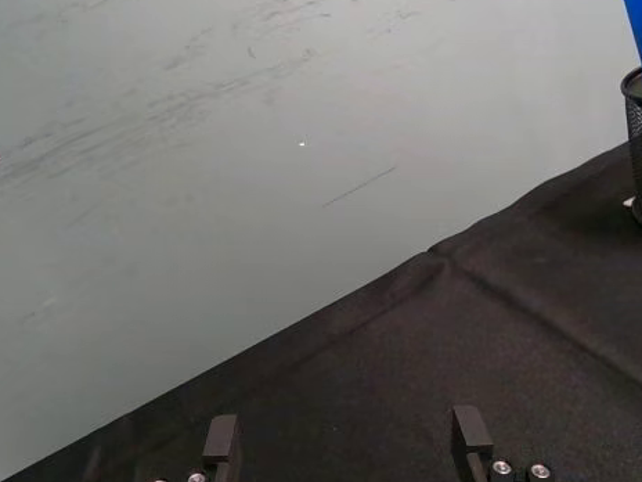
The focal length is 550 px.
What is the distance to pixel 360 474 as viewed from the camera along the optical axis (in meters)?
0.296

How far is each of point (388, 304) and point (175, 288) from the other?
0.389 metres

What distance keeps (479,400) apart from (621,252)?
152mm

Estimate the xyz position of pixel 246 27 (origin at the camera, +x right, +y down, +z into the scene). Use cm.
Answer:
(-8.8, -25.4, 63.5)

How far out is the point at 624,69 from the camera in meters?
0.845

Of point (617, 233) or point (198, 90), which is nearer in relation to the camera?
point (617, 233)

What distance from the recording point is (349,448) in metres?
0.314

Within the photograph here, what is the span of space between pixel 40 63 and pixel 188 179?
0.670 feet

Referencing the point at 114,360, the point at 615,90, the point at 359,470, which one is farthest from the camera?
the point at 615,90

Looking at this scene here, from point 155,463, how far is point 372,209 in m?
0.488

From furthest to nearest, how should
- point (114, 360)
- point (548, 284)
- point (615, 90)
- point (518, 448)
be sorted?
point (615, 90) > point (114, 360) > point (548, 284) > point (518, 448)

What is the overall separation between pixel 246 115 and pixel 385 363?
411mm

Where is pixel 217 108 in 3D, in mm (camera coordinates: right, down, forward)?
(-125, -161, 656)

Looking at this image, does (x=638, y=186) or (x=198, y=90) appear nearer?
(x=638, y=186)

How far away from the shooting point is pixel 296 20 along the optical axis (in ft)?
2.136

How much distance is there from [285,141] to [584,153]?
50.7 cm

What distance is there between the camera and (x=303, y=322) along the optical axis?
435 mm

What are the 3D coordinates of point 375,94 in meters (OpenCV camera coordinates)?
(0.073, -0.194, 0.717)

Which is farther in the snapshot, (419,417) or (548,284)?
(548,284)

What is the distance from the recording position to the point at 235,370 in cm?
41.4

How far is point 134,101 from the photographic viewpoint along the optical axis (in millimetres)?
622

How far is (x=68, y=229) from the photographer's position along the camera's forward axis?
0.646m

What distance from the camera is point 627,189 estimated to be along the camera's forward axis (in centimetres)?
42.3
